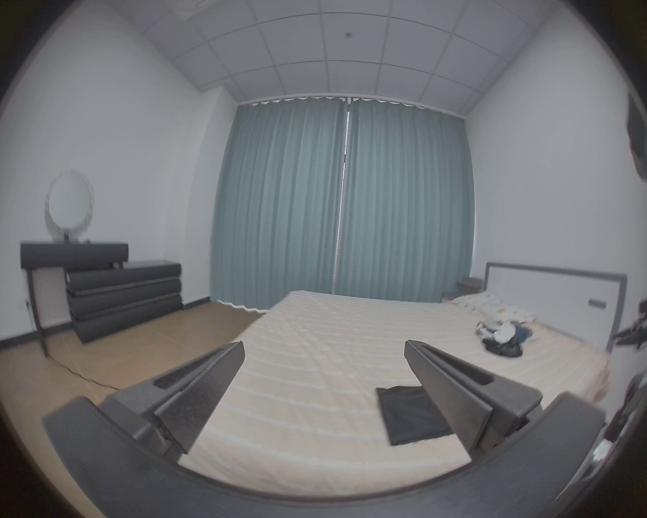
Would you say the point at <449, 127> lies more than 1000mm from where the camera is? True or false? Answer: True
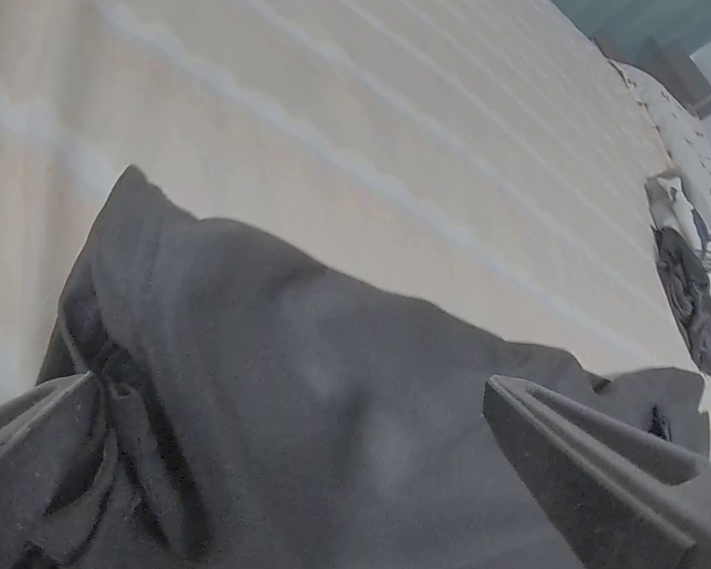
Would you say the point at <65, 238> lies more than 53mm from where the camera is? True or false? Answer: True
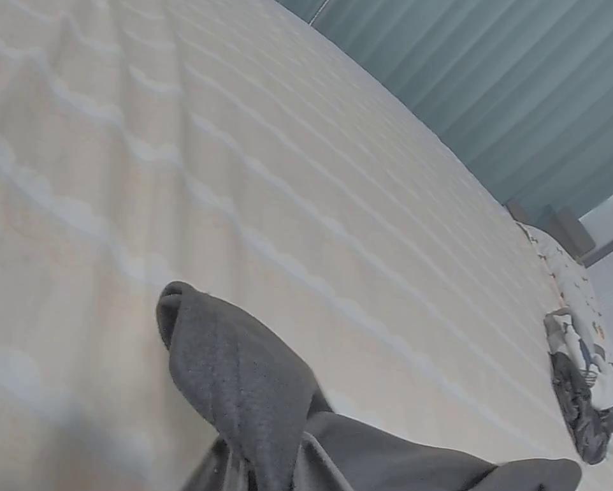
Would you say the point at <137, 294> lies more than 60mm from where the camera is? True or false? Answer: True
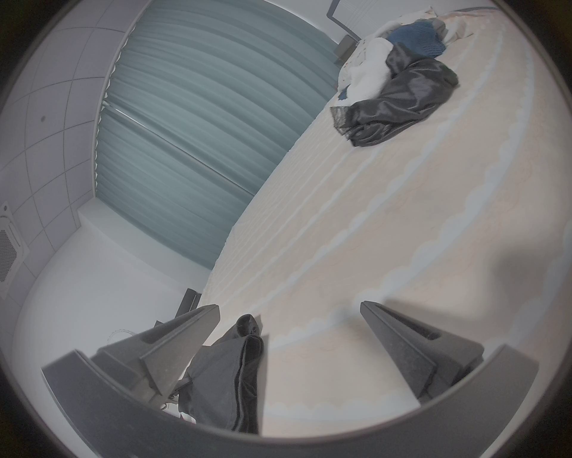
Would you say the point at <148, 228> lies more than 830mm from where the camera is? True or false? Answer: True
